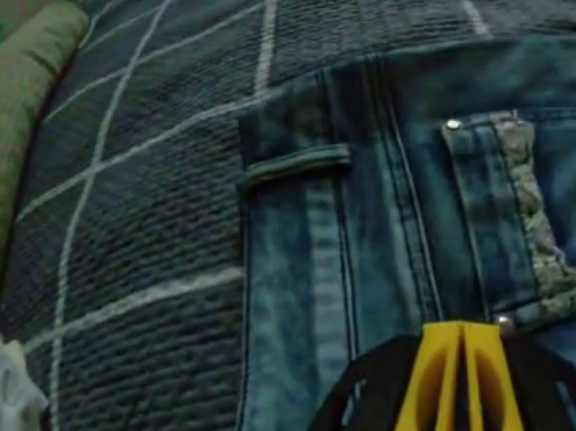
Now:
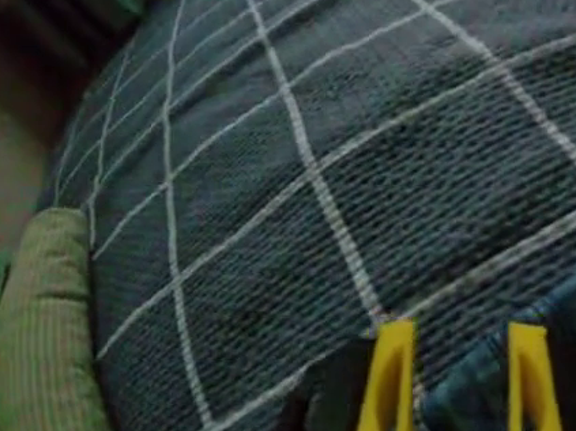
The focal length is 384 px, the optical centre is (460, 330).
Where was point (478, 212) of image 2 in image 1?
[376, 34]
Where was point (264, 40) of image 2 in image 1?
out of view
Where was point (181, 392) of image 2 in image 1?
[90, 140]
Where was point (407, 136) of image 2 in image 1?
out of view
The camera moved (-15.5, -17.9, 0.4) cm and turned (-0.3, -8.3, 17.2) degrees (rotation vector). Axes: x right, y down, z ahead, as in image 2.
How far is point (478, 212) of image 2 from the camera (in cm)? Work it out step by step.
Match in image 1: (376, 34)
Lens distortion: too large to triangulate
Depth ≈ 35.8 cm
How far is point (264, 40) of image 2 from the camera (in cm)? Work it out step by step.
Match in image 1: out of view, so can't triangulate
Depth ≈ 53.8 cm
